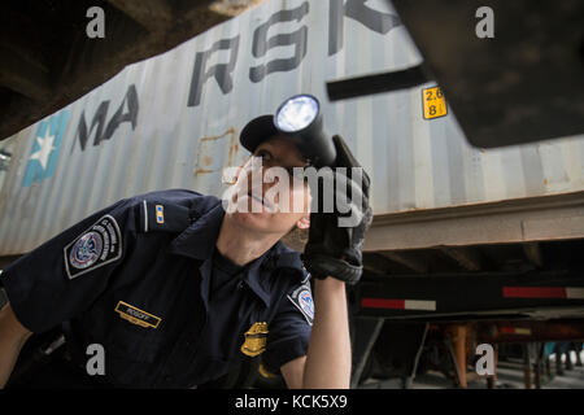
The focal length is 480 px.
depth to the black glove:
0.65 metres
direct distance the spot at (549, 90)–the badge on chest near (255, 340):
0.66 metres
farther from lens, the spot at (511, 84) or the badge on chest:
the badge on chest
